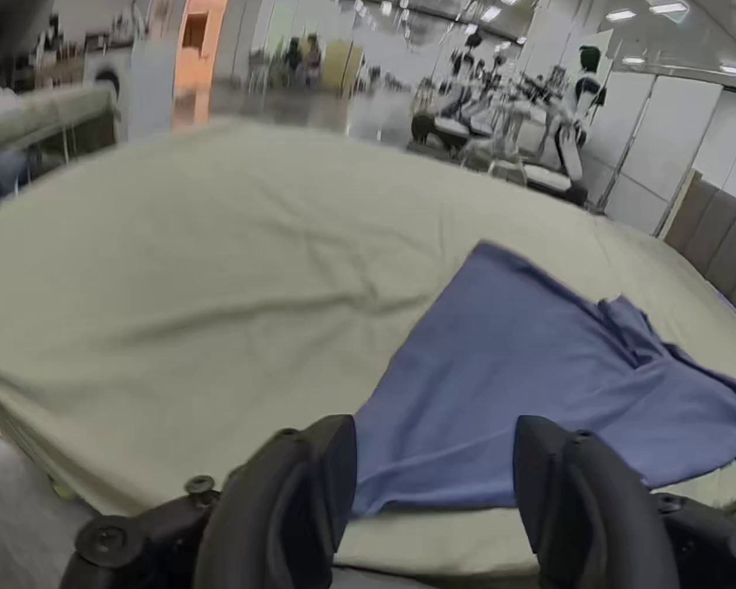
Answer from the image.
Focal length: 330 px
the surface at (272, 17) distance from lens (cm) ... 525
nearer the camera, the surface at (529, 344) or the surface at (261, 89) ... surface at (529, 344)
depth at the surface at (346, 346) (cm) ... 31
